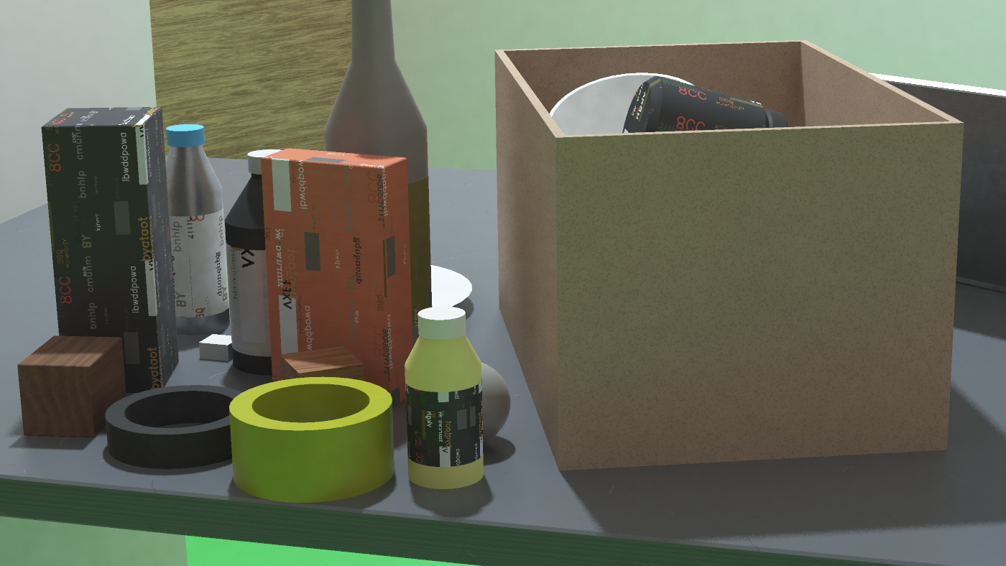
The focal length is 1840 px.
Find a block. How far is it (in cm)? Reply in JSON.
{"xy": [216, 348], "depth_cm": 143.2}
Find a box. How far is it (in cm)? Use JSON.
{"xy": [339, 259], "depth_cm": 130.2}
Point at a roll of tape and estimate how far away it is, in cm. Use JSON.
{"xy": [312, 447], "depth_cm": 114.0}
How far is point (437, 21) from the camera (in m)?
5.432
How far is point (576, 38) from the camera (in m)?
5.102
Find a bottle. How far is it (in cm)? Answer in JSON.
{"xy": [196, 234], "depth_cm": 147.9}
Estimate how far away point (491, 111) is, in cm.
536.9
